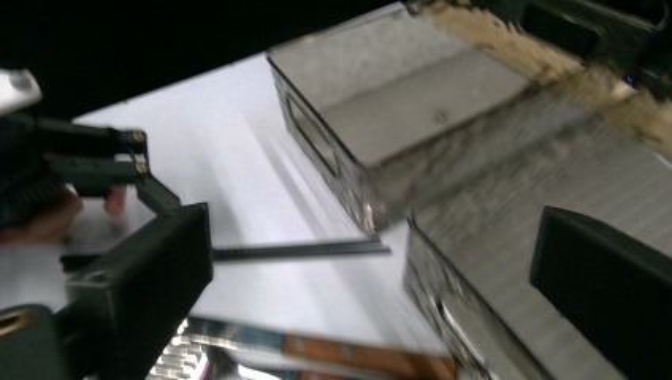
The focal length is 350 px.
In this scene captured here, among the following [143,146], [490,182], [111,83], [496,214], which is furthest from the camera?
[111,83]

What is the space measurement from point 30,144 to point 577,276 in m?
0.251

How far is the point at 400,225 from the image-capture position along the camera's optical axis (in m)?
0.253

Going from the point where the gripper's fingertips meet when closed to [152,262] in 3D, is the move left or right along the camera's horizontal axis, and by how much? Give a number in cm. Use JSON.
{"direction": "left", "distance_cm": 4.4}

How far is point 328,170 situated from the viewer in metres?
0.255

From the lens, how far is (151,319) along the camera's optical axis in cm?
6.7

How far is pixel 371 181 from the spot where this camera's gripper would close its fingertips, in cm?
8.9

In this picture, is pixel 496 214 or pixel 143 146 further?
pixel 496 214

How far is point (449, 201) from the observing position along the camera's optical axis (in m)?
0.187

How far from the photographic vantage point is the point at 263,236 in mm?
260

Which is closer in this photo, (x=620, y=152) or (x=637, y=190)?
(x=637, y=190)

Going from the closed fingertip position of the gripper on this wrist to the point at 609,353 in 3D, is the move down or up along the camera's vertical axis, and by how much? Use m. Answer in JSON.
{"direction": "down", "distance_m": 0.028}

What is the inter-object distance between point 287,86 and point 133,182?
4.75 inches

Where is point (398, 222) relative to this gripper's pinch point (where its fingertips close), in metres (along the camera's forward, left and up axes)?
(0.141, -0.037, -0.017)

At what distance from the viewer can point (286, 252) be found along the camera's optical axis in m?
0.249

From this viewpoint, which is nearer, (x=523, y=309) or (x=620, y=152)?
(x=523, y=309)

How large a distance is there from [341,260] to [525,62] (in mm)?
288

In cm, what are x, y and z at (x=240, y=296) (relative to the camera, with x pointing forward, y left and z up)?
(23.2, 6.4, -7.2)

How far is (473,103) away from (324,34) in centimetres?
15.5

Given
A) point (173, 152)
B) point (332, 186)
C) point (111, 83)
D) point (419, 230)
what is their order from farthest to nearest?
point (111, 83) → point (173, 152) → point (332, 186) → point (419, 230)

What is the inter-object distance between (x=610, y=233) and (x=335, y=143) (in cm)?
15.6

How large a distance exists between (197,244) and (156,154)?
0.936ft

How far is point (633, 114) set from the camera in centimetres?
24.2

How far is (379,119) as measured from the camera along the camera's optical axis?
0.330 metres

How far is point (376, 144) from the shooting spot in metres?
0.309

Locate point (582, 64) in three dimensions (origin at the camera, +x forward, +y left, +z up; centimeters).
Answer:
(31.1, -22.5, 11.5)

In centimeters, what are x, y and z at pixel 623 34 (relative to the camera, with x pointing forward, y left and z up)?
(27.4, -23.0, 12.5)
